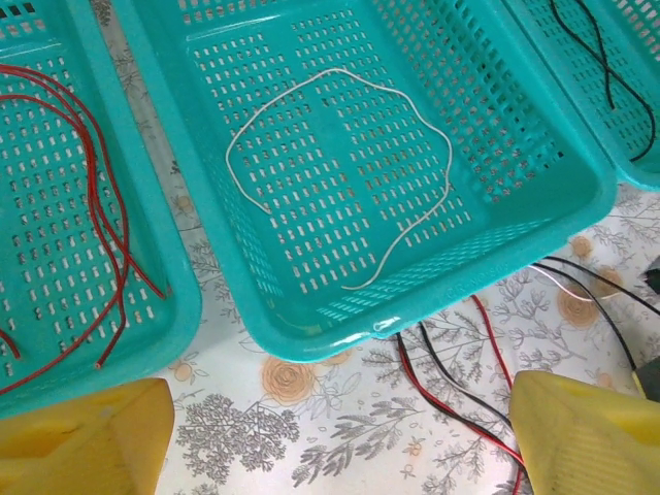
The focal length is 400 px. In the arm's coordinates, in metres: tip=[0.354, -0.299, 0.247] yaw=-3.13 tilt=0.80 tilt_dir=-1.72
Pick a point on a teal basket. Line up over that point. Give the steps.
Teal basket: pixel (344, 165)
Going straight down, the gripper lands at: (294, 392)
Offset right in the image ≈ 0.041 m
Offset up in the image ≈ 0.191 m
Image right, in the arm's axes = (cos(yaw), sin(yaw)) = (cos(-3.13), sin(-3.13)) = (-1.000, -0.012)
Image up, in the arm's axes = (-sin(yaw), cos(yaw)) = (0.012, -1.000)
Move = offset right * image right + offset up * image up = 0.041 * (-1.000, -0.012) + 0.191 * (0.012, -1.000) = (-0.039, -0.191) m
Target = tip + move = (0.354, -0.299) + (-0.039, -0.191) = (0.315, -0.490) m
Length of the move = sqrt((-0.039)^2 + (-0.191)^2) = 0.195 m
Already lined up (within 0.02 m)? 0.195 >= 0.02, so no
